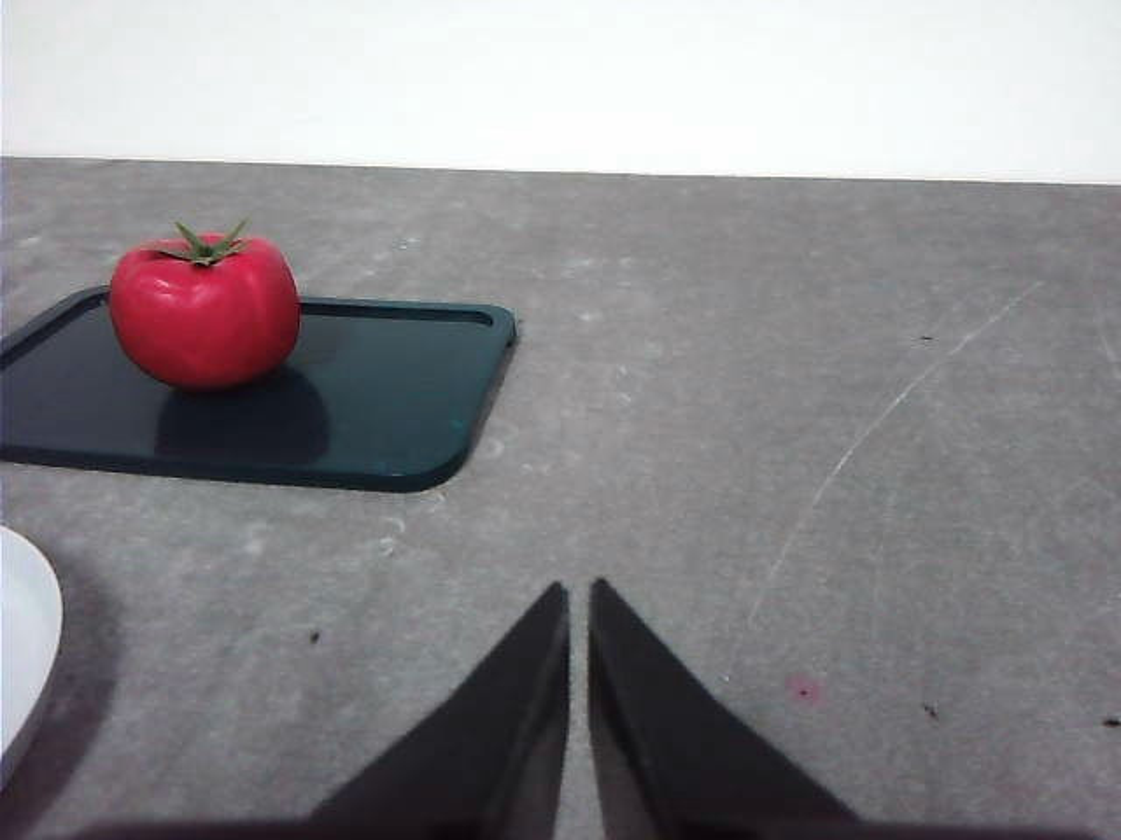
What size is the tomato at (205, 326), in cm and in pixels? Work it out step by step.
Actual span ≈ 7.5 cm
Endpoints: (201, 234), (209, 389)
Span in the image = √((209 − 201)² + (389 − 234)²) = 155 px
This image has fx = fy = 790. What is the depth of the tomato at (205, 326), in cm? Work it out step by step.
Distance = focal length × actual span / span in the image = 790 × 7.5 / 155 = 38.2 cm
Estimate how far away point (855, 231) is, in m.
0.574
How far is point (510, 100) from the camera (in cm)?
67.0
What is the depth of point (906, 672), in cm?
25.1
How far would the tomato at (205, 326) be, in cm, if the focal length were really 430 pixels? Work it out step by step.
Distance = focal length × actual span / span in the image = 430 × 7.5 / 155 = 20.8 cm
